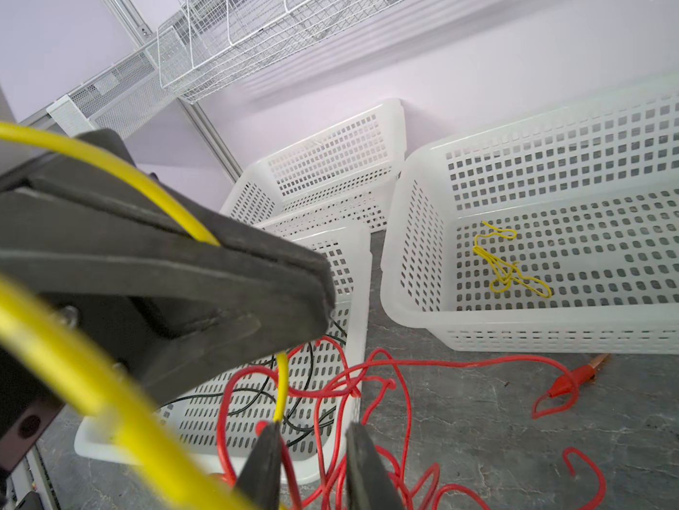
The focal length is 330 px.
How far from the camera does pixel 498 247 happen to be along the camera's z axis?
409 mm

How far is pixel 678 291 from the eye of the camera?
0.993ft

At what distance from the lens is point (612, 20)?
413 mm

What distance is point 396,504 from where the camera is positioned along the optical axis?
6.5cm

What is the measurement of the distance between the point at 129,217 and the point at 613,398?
1.153 ft

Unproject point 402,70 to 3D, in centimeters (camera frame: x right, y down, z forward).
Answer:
(10.3, -28.9, 55.7)

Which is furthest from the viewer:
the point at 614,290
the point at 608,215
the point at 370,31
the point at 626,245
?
the point at 370,31

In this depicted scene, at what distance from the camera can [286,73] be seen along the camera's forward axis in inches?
26.03

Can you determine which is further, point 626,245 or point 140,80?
point 140,80

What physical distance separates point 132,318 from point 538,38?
562mm

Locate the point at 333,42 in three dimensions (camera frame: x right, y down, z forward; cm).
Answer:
(-1.3, -35.0, 57.6)

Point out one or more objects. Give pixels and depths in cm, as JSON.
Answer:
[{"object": "red alligator clip", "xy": [566, 383], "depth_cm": 29.3}]

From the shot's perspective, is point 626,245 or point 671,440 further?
point 626,245

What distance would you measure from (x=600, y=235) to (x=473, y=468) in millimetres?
260

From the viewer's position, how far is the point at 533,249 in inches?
15.22

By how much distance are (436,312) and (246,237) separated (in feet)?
0.71

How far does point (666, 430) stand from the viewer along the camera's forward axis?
0.825ft

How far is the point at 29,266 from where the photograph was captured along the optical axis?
6.1 centimetres
